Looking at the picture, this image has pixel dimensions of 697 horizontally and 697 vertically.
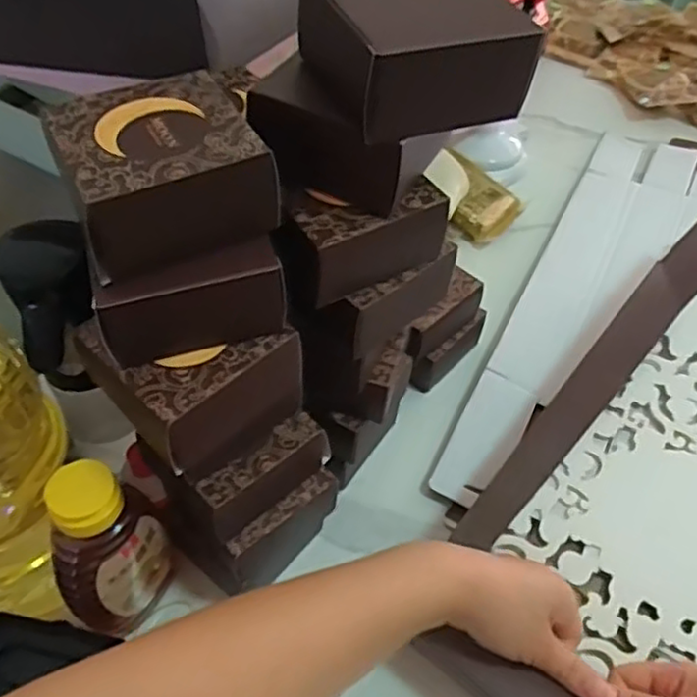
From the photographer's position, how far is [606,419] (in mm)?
587

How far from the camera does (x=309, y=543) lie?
20.73 inches

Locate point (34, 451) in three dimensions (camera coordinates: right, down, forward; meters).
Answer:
(-0.189, 0.062, 0.411)

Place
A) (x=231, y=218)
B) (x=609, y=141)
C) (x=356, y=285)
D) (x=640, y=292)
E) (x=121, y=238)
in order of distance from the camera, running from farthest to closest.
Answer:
(x=609, y=141) → (x=640, y=292) → (x=356, y=285) → (x=231, y=218) → (x=121, y=238)

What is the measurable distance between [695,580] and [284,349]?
35.8cm

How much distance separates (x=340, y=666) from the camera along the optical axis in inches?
13.13

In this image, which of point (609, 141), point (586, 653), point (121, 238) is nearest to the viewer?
point (121, 238)

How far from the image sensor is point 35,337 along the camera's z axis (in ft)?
1.26

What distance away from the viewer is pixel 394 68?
298 millimetres

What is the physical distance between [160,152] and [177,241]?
45 mm

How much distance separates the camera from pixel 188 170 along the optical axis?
0.30 metres

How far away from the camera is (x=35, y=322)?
38.6cm

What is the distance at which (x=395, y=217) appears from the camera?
1.195 feet

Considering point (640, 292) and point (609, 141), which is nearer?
point (640, 292)

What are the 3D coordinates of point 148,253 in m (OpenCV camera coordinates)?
(-0.096, -0.046, 0.327)

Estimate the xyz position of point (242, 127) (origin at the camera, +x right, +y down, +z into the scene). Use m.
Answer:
(-0.050, -0.105, 0.322)

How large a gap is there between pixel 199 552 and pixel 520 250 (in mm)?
479

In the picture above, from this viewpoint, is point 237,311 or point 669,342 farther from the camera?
point 669,342

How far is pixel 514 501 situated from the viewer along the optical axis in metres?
0.53

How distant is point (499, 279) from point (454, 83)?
1.425 feet

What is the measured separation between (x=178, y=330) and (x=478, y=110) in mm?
188

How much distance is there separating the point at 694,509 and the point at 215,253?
0.42 meters

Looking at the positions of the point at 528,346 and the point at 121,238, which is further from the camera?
the point at 528,346
